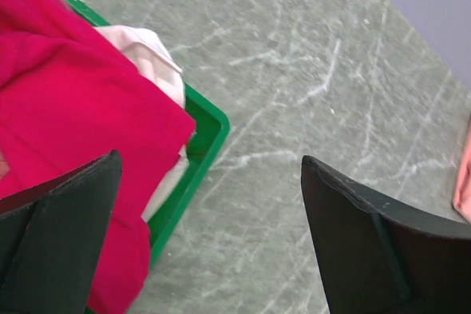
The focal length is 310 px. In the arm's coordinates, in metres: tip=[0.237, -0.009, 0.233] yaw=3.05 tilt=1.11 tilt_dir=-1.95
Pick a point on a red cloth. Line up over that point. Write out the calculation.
Red cloth: at (59, 98)
Where the gripper would land: (140, 165)
Offset right in the picture ≈ -0.064 m
Offset up in the picture ≈ 0.045 m
Picture right, in the arm's axes = (cos(yaw), sin(yaw)) = (cos(3.05), sin(3.05)) = (-0.996, 0.091)
Picture up, in the arm's axes = (-sin(yaw), cos(yaw)) = (-0.091, -0.996)
Move = offset right × picture right + offset up × picture up = -0.064 × (-0.996, 0.091) + 0.045 × (-0.091, -0.996) = (0.060, -0.051) m
Goal = tip + move = (0.237, -0.009) + (0.060, -0.051) = (0.297, -0.060) m
Distance to move = √(0.060² + (-0.051)²) = 0.079 m
Lined up before the move (within 0.02 m)? 0.079 ≥ 0.02, so no
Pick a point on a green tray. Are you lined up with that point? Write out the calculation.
Green tray: at (213, 126)
Where the gripper would land: (140, 165)
Offset right in the picture ≈ 0.089 m
Offset up in the picture ≈ 0.045 m
Picture right, in the arm's axes = (cos(yaw), sin(yaw)) = (cos(3.05), sin(3.05)) = (-0.996, 0.091)
Picture up, in the arm's axes = (-sin(yaw), cos(yaw)) = (-0.091, -0.996)
Move = offset right × picture right + offset up × picture up = 0.089 × (-0.996, 0.091) + 0.045 × (-0.091, -0.996) = (-0.093, -0.037) m
Goal = tip + move = (0.237, -0.009) + (-0.093, -0.037) = (0.144, -0.046) m
Distance to move = √((-0.093)² + (-0.037)²) = 0.100 m
Lined up (within 0.02 m)? 0.100 ≥ 0.02, so no
